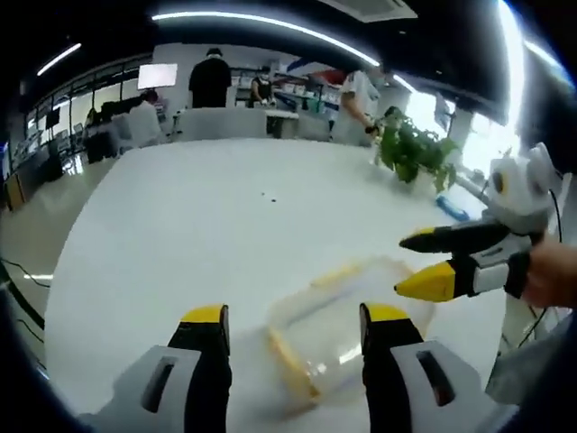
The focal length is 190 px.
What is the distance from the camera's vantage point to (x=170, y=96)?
2.879m

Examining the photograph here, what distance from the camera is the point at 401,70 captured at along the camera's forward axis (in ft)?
10.722

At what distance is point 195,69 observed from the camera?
54.82 inches

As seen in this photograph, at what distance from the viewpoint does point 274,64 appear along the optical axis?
3.840 meters

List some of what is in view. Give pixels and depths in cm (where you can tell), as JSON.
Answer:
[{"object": "yellow latch", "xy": [290, 359], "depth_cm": 16.2}, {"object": "potted plant", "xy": [415, 149], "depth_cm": 54.5}, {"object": "clear plastic food container", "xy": [347, 325]}, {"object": "white table", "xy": [225, 225], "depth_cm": 32.5}]

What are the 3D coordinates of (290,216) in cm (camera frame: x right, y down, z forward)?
(-0.7, 0.2, 38.5)

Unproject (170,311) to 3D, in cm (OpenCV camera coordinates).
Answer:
(-14.9, 11.5, 17.3)

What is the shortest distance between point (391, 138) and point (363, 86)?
0.944m

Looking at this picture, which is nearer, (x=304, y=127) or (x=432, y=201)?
(x=432, y=201)

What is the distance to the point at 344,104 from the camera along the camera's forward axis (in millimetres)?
1321

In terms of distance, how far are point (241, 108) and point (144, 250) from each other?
2.814 feet

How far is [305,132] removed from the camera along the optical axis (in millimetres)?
2394

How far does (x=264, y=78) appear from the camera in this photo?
332.2 centimetres

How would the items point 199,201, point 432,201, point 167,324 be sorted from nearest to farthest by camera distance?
point 167,324
point 199,201
point 432,201

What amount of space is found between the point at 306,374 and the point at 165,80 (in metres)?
2.999

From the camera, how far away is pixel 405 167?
61.4 centimetres

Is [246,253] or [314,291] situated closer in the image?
[314,291]

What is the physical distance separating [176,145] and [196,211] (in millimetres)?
564
